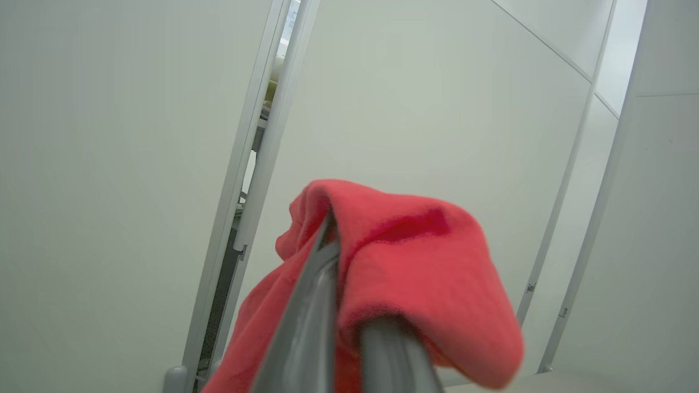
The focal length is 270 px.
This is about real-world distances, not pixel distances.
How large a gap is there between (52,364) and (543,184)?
1434mm

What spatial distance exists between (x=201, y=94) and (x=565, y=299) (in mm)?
1222

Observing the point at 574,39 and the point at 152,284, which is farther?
the point at 574,39

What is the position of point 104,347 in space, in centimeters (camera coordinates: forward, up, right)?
(46.4, -27.0, -43.7)

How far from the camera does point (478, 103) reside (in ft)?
2.531

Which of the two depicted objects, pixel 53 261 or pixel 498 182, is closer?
pixel 53 261

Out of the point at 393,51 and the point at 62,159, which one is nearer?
the point at 62,159

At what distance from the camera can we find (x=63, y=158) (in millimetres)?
388

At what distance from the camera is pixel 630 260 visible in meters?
0.787

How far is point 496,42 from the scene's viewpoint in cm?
75.3

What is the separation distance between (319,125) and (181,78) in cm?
25.6

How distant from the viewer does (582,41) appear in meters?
0.928

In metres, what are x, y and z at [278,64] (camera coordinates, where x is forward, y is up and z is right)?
(0.508, 0.249, -0.134)

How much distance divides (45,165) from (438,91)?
2.547 ft

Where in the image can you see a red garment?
(418, 264)

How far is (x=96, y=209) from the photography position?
421 mm

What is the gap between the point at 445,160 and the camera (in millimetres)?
762

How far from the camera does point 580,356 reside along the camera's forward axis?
85.3 cm
